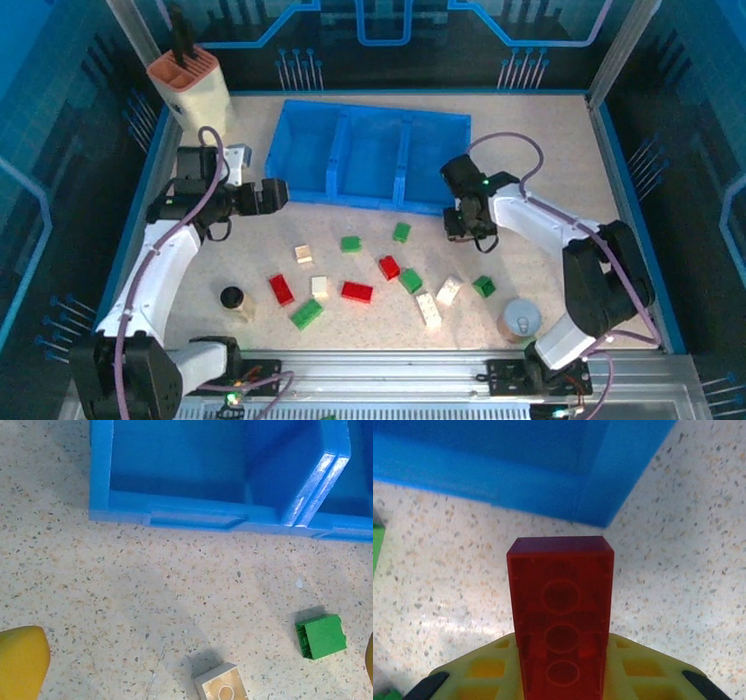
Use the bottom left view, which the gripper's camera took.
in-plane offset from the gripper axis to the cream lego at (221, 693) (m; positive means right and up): 0.012, -0.146
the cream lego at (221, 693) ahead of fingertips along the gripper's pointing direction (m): 0.089
